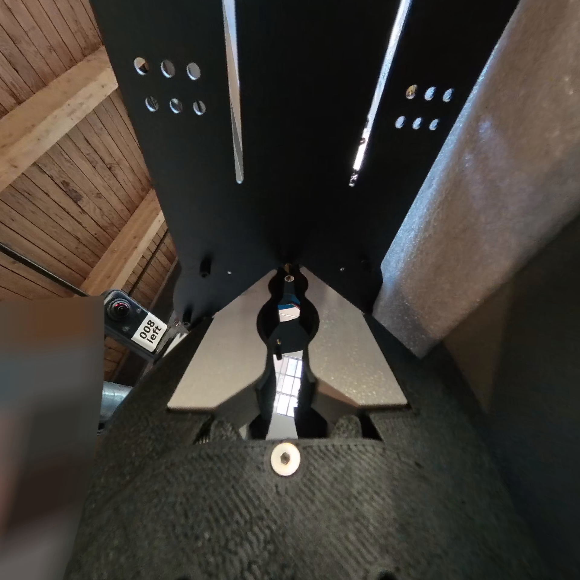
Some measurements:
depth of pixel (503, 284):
65 millimetres.
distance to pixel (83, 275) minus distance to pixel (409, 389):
2366 millimetres.
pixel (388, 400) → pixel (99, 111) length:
3351 millimetres.
